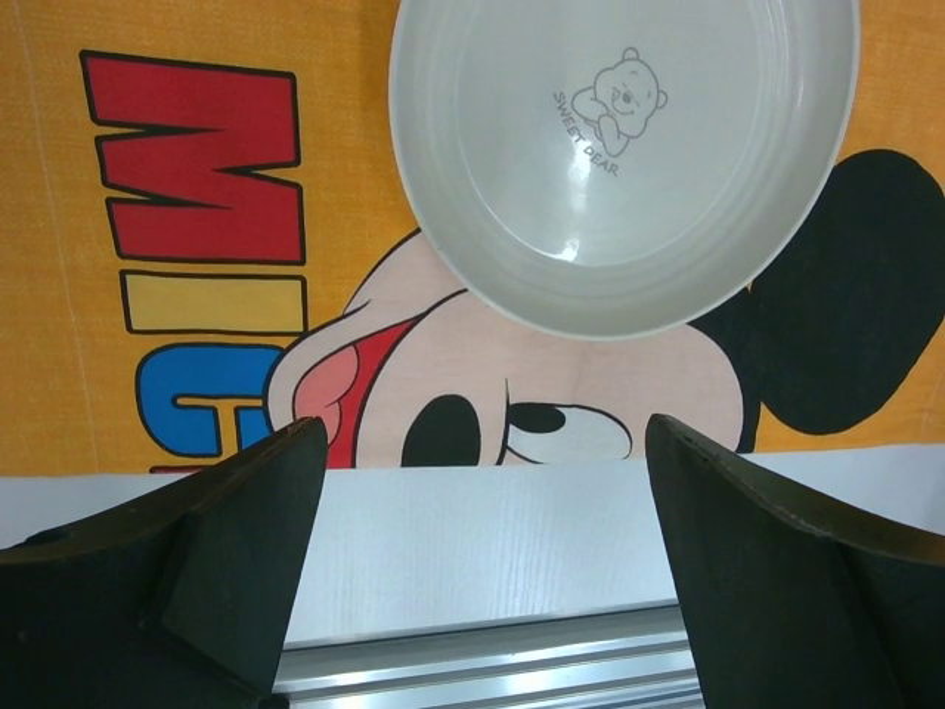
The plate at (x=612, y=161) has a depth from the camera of 0.257 m.
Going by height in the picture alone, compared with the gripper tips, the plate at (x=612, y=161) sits higher.
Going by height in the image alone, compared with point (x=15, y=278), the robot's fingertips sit lower.
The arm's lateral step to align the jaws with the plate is 0.056 m right.
